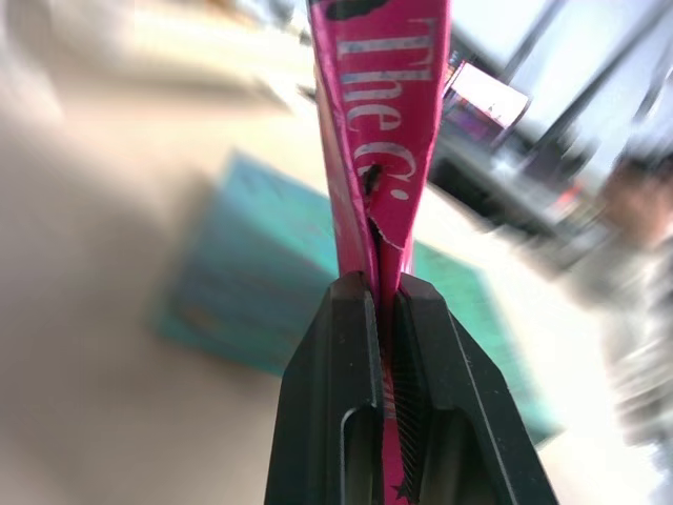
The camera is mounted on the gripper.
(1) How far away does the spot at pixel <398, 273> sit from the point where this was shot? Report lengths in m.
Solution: ~0.082 metres
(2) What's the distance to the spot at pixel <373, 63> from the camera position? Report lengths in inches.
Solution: ~3.3 inches
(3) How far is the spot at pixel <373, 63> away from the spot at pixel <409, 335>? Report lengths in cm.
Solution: ~5.3 centimetres
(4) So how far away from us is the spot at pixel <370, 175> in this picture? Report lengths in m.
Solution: ~0.085 metres
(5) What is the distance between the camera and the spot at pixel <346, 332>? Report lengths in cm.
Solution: ~7.0 centimetres
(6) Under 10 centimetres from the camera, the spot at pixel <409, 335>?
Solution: yes
